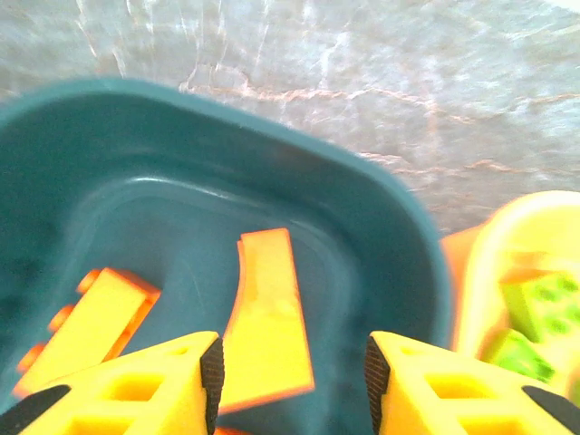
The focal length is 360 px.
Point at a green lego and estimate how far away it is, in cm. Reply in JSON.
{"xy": [512, 352], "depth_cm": 17.9}
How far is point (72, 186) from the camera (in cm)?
14.2
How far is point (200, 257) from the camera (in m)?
0.167
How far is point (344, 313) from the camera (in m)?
0.174
